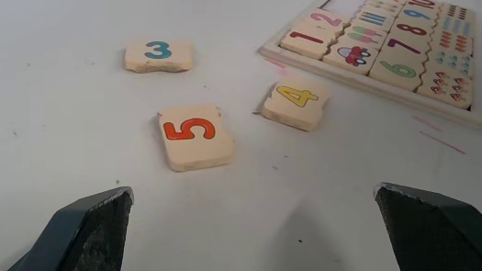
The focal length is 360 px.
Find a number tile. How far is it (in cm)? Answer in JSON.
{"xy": [197, 141], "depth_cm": 15.1}
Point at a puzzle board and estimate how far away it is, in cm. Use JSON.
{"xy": [409, 49], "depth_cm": 23.8}
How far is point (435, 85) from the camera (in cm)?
20.6
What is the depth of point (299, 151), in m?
0.159
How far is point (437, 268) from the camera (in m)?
0.076
